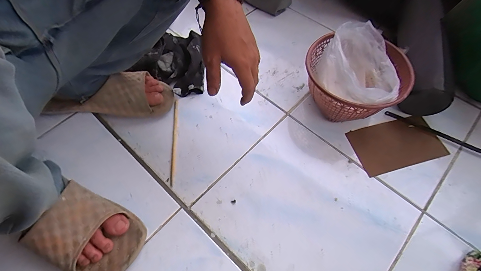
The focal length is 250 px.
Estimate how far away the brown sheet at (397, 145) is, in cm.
51.3
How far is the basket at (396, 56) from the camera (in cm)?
51.4
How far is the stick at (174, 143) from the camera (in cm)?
50.5
